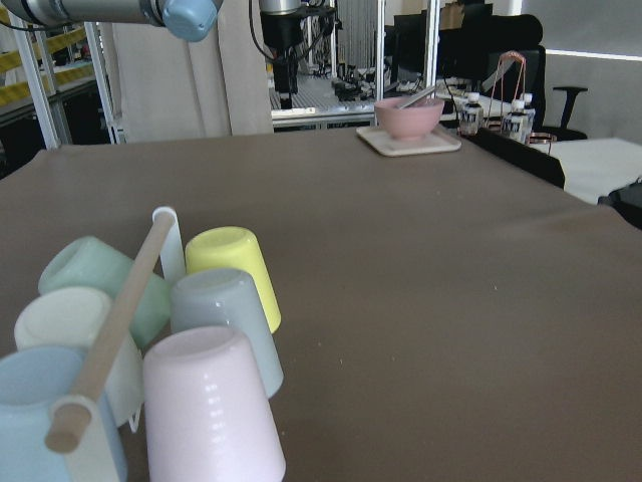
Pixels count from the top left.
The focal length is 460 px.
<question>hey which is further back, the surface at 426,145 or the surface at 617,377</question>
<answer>The surface at 426,145.</answer>
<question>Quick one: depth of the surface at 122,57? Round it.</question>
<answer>About 187 cm.</answer>
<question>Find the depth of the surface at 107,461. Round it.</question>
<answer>About 23 cm.</answer>
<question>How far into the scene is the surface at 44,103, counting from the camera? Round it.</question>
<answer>About 132 cm.</answer>
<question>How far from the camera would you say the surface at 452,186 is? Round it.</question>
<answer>About 94 cm.</answer>
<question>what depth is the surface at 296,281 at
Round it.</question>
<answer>About 62 cm.</answer>
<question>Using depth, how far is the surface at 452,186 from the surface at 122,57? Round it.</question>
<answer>About 154 cm.</answer>
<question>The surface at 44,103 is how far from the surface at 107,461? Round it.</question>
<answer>About 138 cm.</answer>
